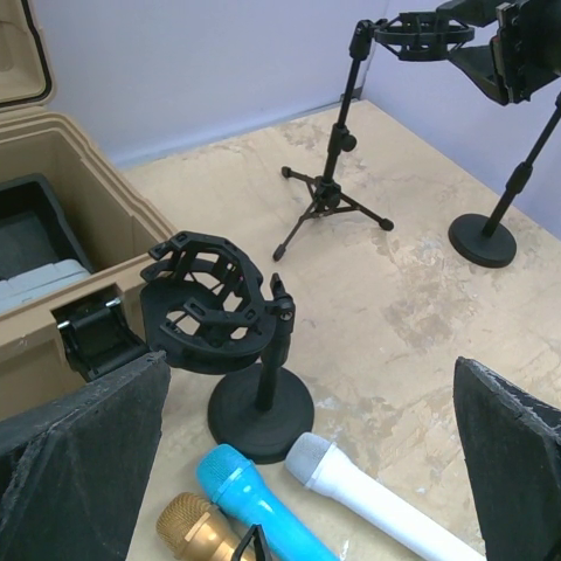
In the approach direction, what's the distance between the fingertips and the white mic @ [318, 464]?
0.101 m
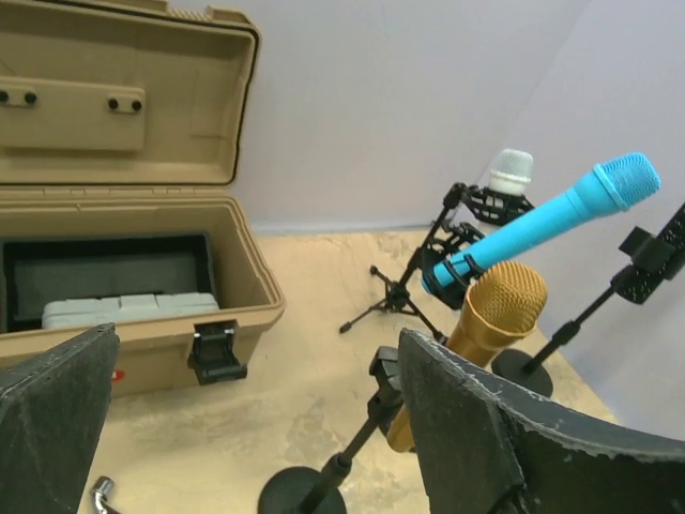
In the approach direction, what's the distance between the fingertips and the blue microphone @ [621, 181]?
0.231 m
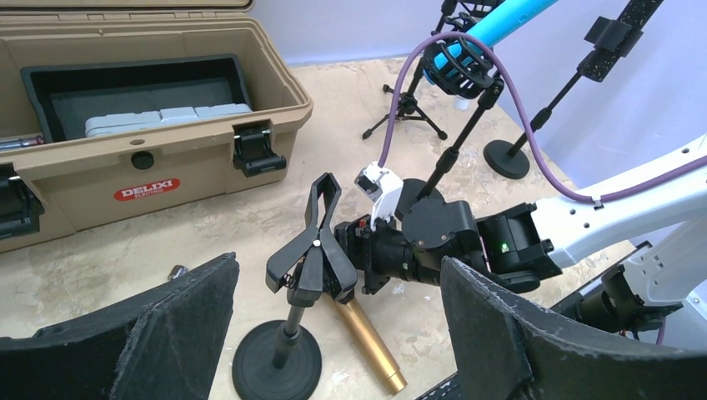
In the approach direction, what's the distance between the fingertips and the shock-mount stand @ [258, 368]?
0.057 m
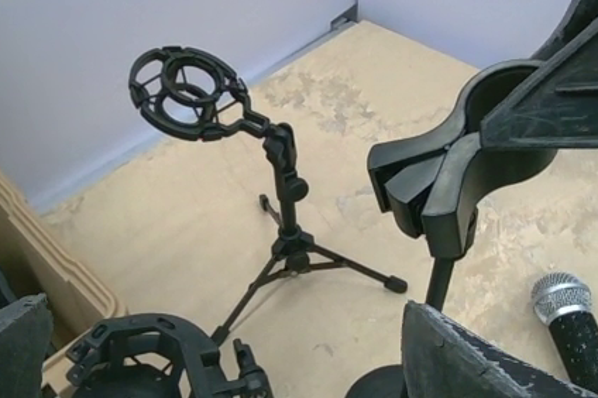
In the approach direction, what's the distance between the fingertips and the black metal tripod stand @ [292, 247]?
0.280 m
